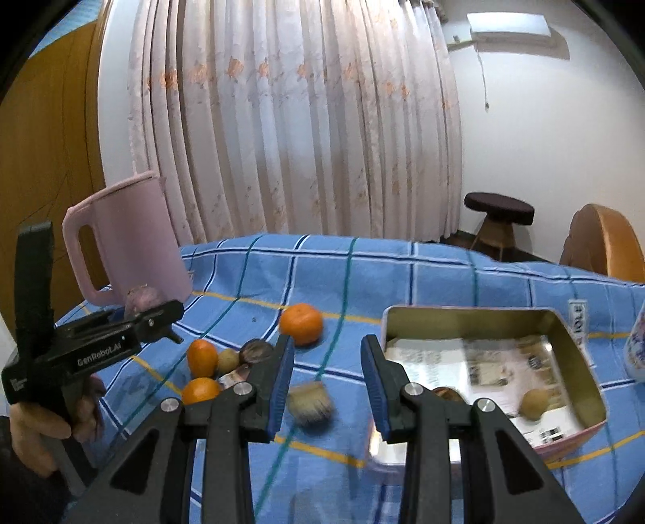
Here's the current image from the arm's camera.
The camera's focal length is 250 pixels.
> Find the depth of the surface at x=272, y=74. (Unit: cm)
Around 82.9 cm
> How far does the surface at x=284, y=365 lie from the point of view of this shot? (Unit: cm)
Around 9.7 cm
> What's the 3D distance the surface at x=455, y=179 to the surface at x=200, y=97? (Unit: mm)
Around 2135 mm
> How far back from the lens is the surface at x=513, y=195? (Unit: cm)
Around 170.8 cm
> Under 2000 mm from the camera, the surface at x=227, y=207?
Yes
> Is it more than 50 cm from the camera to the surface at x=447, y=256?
No
